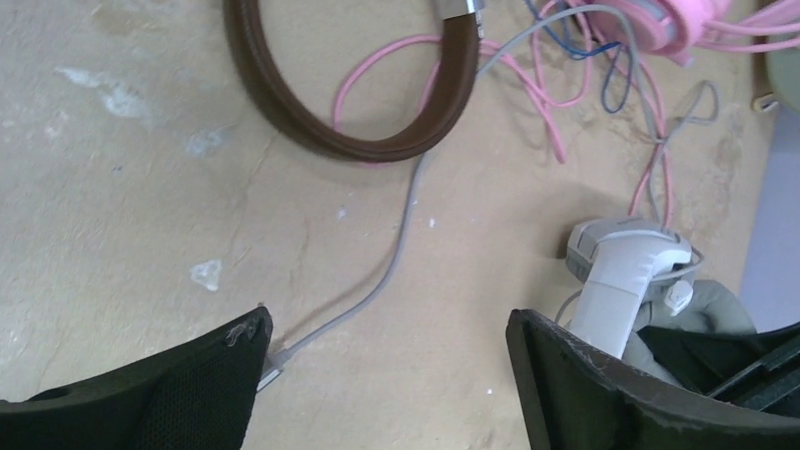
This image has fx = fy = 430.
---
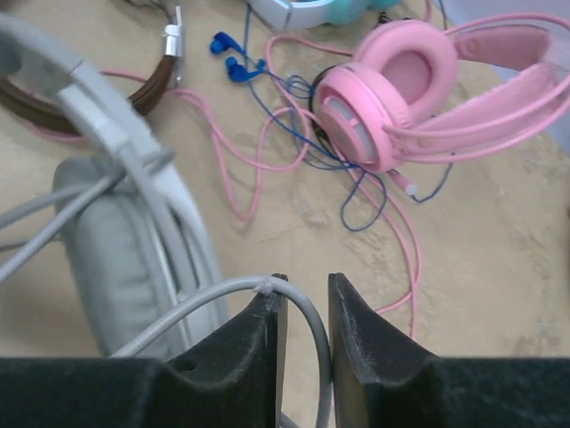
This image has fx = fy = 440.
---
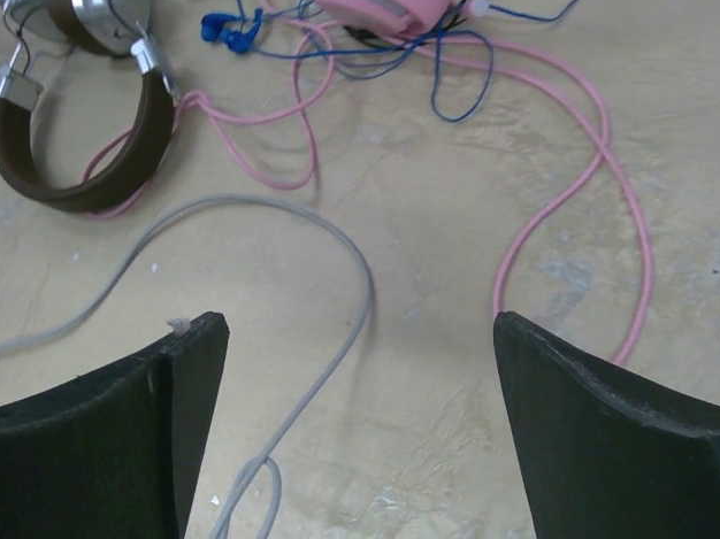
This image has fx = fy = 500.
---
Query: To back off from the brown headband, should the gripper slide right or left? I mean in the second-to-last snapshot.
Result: Right
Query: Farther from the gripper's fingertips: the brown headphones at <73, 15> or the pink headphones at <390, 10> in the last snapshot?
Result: The brown headphones
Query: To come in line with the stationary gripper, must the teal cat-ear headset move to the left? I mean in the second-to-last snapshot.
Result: Yes
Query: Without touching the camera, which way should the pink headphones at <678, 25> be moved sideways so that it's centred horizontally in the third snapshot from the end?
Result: Left
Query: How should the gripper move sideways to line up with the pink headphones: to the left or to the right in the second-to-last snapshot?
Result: Right
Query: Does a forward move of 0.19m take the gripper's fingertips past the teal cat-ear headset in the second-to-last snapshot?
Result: No
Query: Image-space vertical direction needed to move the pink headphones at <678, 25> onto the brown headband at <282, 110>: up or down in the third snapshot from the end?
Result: Down
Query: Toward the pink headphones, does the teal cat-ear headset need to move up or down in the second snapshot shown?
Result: Down
